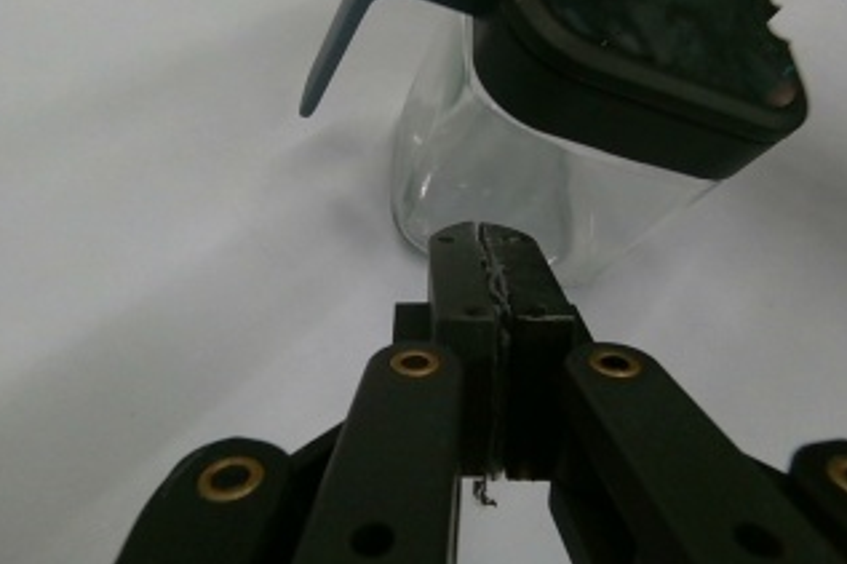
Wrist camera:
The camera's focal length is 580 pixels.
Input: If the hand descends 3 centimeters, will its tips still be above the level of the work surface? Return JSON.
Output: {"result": true}
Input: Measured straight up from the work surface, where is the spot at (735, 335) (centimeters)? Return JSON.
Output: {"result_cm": 0.0}
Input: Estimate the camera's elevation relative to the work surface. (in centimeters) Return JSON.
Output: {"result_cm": 15.0}
